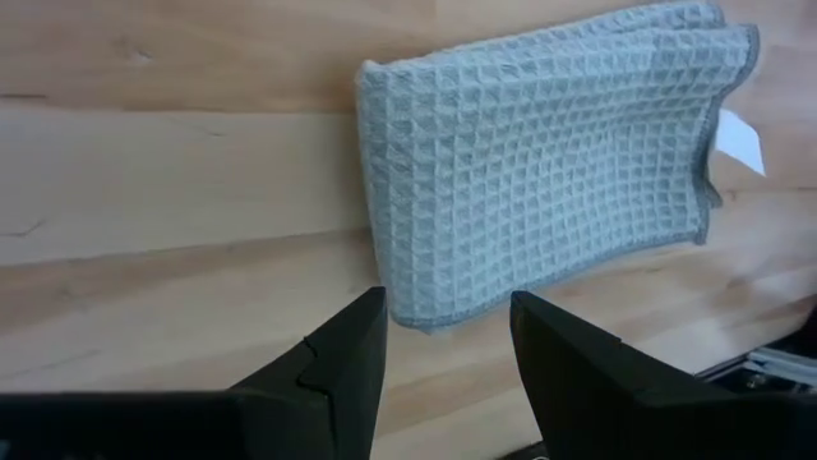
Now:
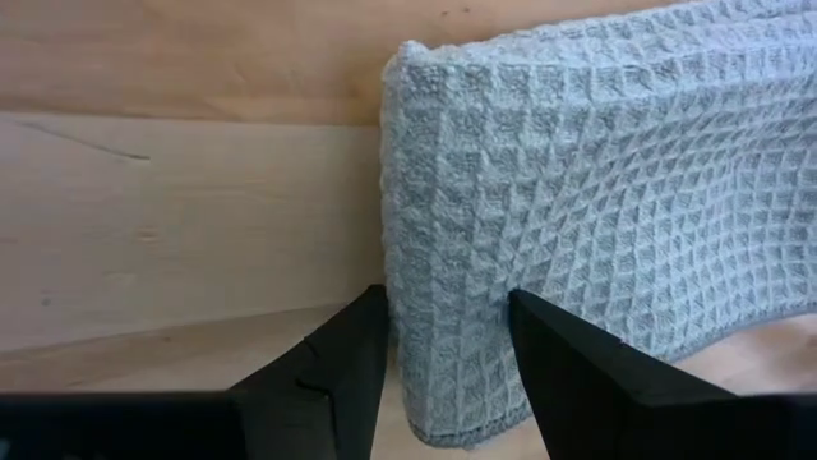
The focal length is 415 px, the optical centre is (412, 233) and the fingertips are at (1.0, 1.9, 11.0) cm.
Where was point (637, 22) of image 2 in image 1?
[524, 39]
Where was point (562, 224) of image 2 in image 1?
[485, 171]
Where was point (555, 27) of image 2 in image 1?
[468, 46]
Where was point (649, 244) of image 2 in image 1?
[546, 190]
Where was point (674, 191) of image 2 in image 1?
[562, 152]
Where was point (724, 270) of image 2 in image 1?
[608, 210]
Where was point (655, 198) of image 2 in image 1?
[550, 158]
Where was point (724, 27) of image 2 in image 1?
[585, 40]
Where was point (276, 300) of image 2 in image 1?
[297, 226]
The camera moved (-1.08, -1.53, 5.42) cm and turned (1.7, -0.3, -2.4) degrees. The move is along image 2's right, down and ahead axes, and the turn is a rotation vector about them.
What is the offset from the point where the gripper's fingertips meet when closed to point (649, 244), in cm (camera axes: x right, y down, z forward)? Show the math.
In image 1: (546, 190)
Lens distortion: small
Without the rotation = (546, 190) rotated by (-1.7, 0.3, 2.4) degrees = (549, 208)
Disparity in x = 549 - 649 = -100 px
Pixels from centre = 549 - 412 = 137 px
Depth = (focal length * move right - pixels from centre * move ahead) / disparity = (415 * (-1.08) - 137 * 5.42) / (-100) = (-448.2 - 742.54) / (-100) = -1190.74 / (-100) = 11.9 cm
Right of the camera = (x - centre x) * depth / focal length = (649 - 412) * 11.9 / 415 = 6.8 cm
Down from the camera = (y - centre y) * depth / focal length = (244 - 233) * 11.9 / 415 = 0.3 cm
From the fingertips = (right, down, depth) - fingertips = (6.8, 0.3, 11.9) - (1.0, 1.9, 11.0) = (5.8, -1.6, 0.9) cm
Is that point where the fingertips would close? no
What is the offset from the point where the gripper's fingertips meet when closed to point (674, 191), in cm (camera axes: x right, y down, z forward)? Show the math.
In image 1: (562, 152)
Lens distortion: small
Without the rotation = (562, 152) rotated by (-1.7, 0.3, 2.4) degrees = (567, 171)
Disparity in x = 567 - 674 = -107 px
Pixels from centre = 567 - 412 = 155 px
Depth = (focal length * move right - pixels from centre * move ahead) / disparity = (415 * (-1.08) - 155 * 5.42) / (-107) = (-448.2 - 840.1) / (-107) = -1288.3 / (-107) = 12.0 cm
Right of the camera: about 7.7 cm
Down from the camera: about -1.3 cm
From the fingertips = (right, down, depth) - fingertips = (7.7, -1.3, 12.0) - (1.0, 1.9, 11.0) = (6.7, -3.2, 1.0) cm
Is that point where the fingertips would close? no
